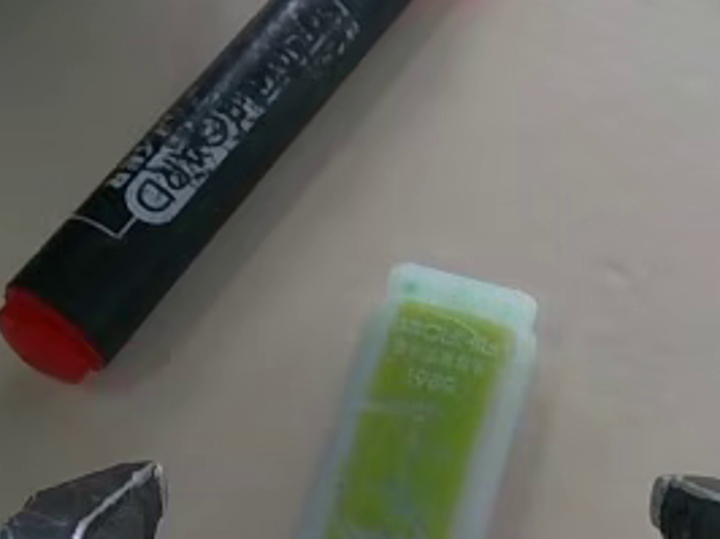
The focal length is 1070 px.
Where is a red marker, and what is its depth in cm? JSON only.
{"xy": [93, 283], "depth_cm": 14.9}
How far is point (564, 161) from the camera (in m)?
0.17
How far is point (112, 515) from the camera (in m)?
0.08
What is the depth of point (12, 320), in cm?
15.0
